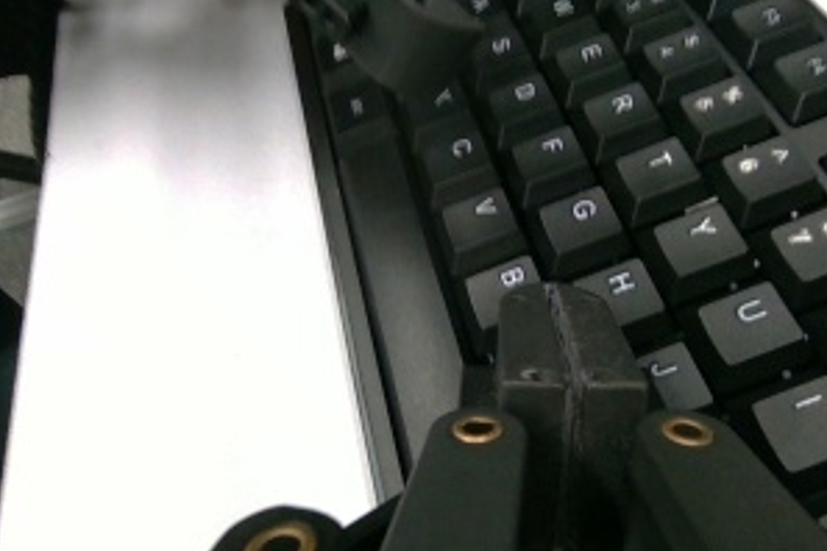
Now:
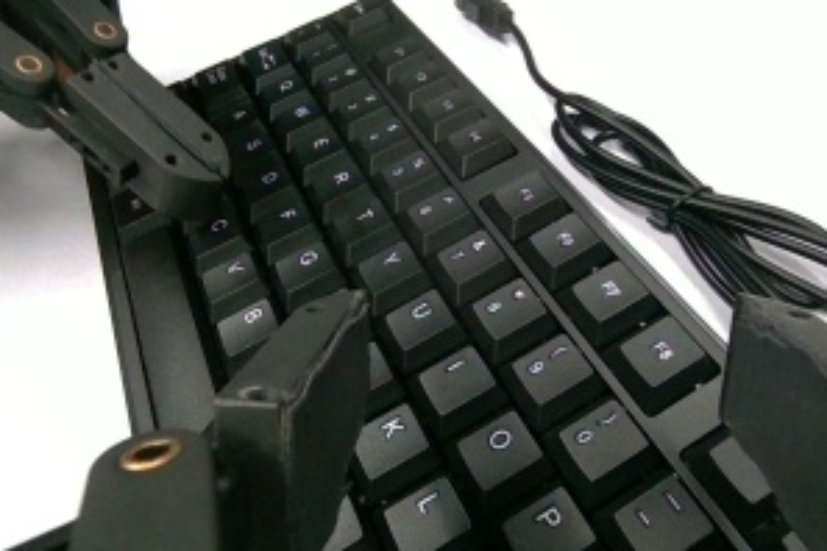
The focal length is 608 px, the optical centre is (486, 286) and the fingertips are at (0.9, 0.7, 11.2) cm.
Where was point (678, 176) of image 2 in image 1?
out of view
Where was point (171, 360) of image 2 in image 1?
[408, 317]
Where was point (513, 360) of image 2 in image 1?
out of view
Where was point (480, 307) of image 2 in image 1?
out of view
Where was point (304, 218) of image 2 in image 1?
[574, 153]
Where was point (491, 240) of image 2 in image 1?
out of view
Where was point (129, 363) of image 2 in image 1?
[352, 306]
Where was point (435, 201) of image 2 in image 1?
[762, 154]
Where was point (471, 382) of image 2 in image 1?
out of view
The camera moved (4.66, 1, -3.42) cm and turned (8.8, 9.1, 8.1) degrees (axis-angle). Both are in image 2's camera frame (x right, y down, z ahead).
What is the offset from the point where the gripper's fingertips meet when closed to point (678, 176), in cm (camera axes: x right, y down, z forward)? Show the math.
In image 1: out of view, so can't triangulate
Estimated depth ≈ 17.6 cm
Right of the camera = (x - centre x) × depth / focal length = (678 - 486) × 17.6 / 608 = 5.6 cm
Down from the camera = (y - centre y) × depth / focal length = (176 - 286) × 17.6 / 608 = -3.2 cm
Offset = (right, down, depth) - fingertips = (5.6, -3.2, 17.6) - (0.9, 0.7, 11.2) = (4.7, -3.9, 6.4) cm
Is that point where the fingertips would close? no
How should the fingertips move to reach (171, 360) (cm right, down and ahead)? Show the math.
In image 1: (408, 317)
Lens distortion: small
Without the rotation = (408, 317) rotated by (-8.8, -9.1, -8.1) degrees = (317, 433)
Disparity in x = 317 - 171 = 146 px
Pixels from centre = 317 - 486 = -169 px
Depth = (focal length × move right - pixels from centre × move ahead) / disparity = (608 × 4.66 - (-169) × (-3.42)) / 146 = (2833.28 - 577.98) / 146 = 2255.3 / 146 = 15.4 cm
Right of the camera = (x - centre x) × depth / focal length = (171 - 486) × 15.4 / 608 = -8.0 cm
Down from the camera = (y - centre y) × depth / focal length = (360 - 286) × 15.4 / 608 = 1.9 cm
Offset = (right, down, depth) - fingertips = (-8.0, 1.9, 15.4) - (0.9, 0.7, 11.2) = (-8.9, 1.2, 4.2) cm
Is that point where the fingertips would close? no
